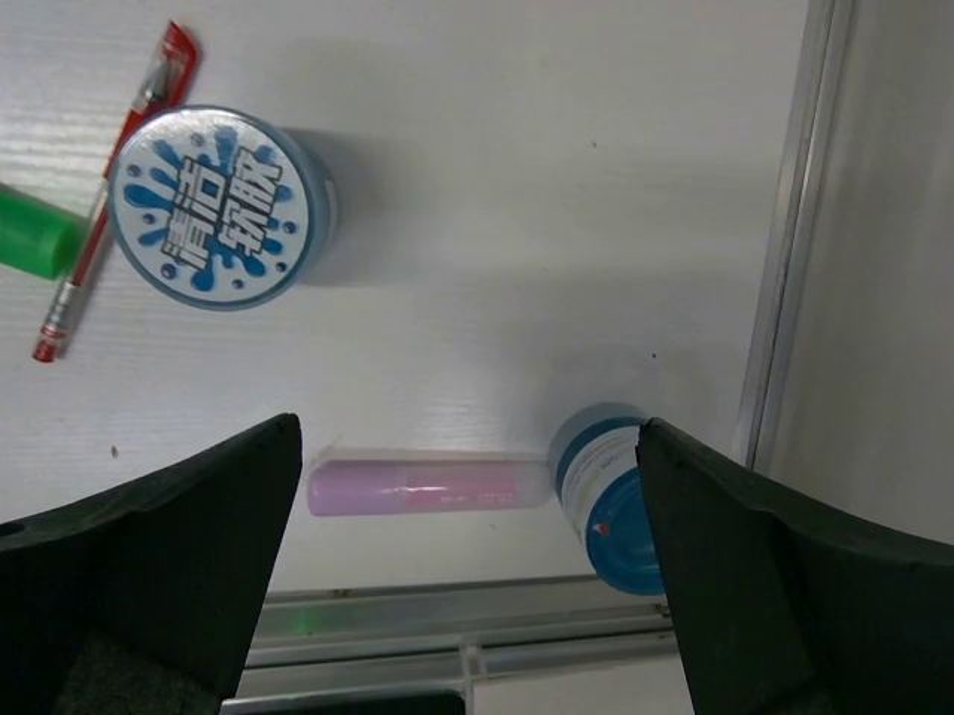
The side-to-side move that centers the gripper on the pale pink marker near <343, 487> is 6.4 cm left.
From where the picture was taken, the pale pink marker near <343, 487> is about 27.6 cm away.
